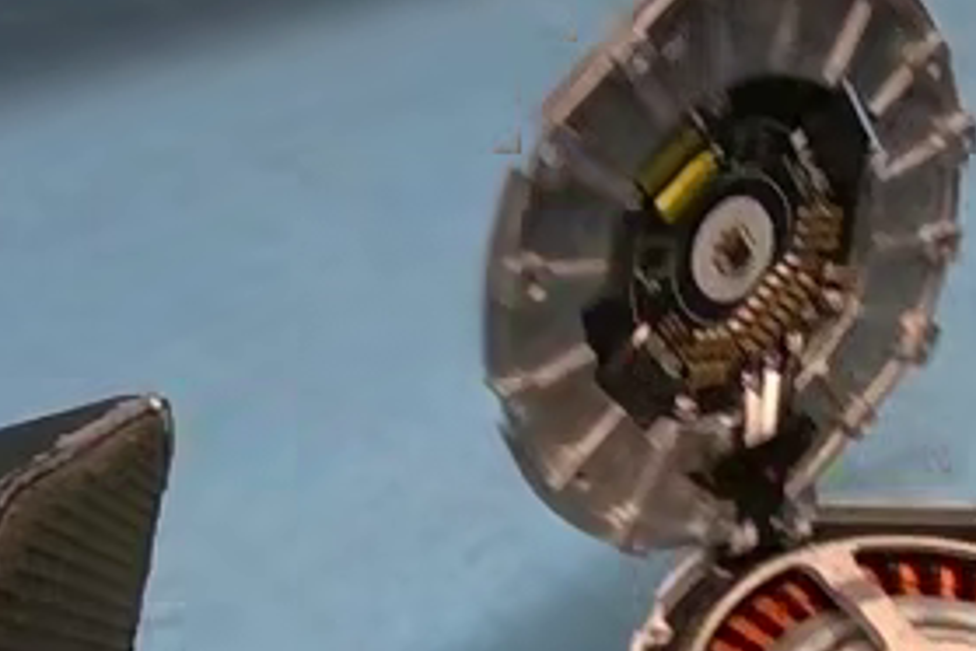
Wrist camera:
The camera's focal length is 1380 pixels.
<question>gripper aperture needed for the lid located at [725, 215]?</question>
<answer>9.1 cm</answer>
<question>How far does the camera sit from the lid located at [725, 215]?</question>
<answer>20.2 cm</answer>
